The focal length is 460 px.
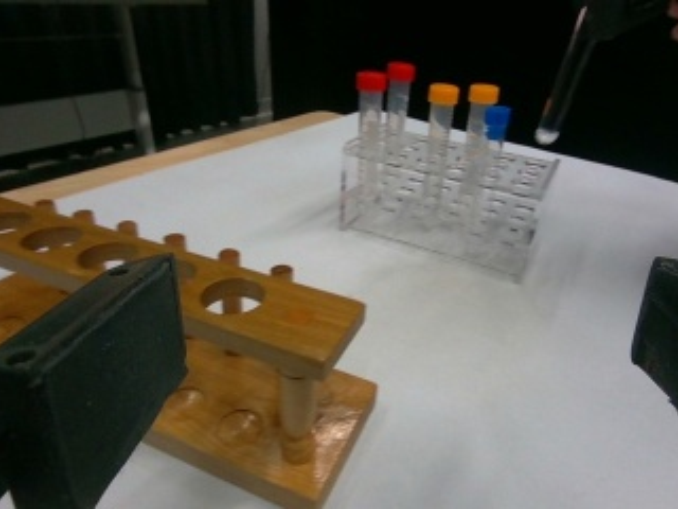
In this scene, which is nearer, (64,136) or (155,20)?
(64,136)

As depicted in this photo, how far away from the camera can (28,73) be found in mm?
1803

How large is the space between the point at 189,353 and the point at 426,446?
0.419 ft

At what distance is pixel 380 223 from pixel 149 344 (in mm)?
308

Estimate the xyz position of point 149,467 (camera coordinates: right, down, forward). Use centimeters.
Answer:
(-8.1, 9.2, 20.2)

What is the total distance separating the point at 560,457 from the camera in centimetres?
20.8

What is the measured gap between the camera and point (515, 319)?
0.30m

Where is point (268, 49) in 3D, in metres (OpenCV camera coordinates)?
(-0.407, -1.186, 2.690)

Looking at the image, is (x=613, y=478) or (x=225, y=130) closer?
(x=613, y=478)

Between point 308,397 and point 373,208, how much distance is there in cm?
22.7

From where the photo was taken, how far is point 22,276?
0.29 meters

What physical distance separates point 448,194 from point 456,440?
0.18 metres

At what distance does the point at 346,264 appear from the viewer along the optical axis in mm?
348

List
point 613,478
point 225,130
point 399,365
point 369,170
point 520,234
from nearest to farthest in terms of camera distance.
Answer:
point 613,478 < point 399,365 < point 520,234 < point 369,170 < point 225,130

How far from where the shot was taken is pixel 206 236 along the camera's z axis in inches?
14.83

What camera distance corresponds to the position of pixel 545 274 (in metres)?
0.34

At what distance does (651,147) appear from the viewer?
0.82m

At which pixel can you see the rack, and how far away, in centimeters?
(445, 213), 34.0 centimeters

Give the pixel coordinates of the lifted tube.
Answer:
(562,85)
